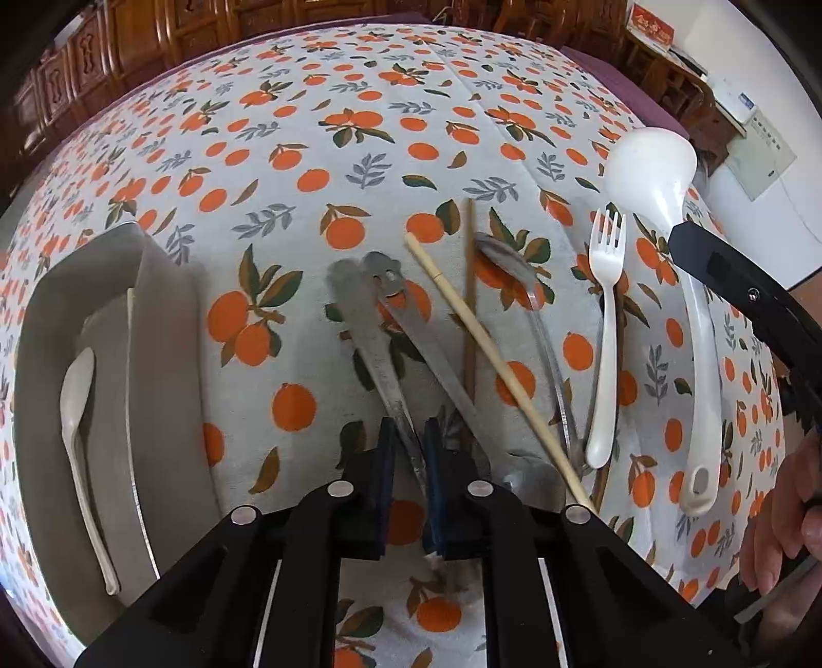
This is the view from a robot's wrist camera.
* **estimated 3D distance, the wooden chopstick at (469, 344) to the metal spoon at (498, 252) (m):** 0.056
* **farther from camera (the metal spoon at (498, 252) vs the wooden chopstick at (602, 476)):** metal spoon
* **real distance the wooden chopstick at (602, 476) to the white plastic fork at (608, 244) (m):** 0.141
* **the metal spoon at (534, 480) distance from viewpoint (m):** 0.124
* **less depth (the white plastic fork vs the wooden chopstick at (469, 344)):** wooden chopstick
